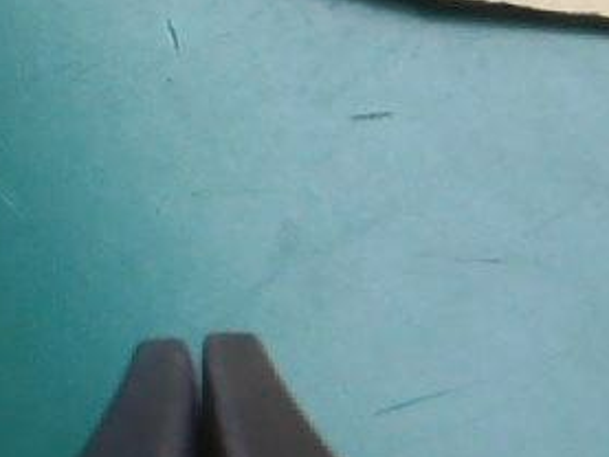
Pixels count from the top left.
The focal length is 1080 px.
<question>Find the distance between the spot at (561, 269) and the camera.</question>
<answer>9.1 in</answer>
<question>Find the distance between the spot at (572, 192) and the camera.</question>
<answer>9.3 in</answer>
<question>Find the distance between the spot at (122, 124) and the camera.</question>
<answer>9.7 in</answer>
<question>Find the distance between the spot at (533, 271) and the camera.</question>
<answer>9.1 in</answer>
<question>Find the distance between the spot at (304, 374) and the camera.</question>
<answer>8.9 in</answer>
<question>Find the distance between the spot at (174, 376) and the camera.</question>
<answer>4.2 in</answer>
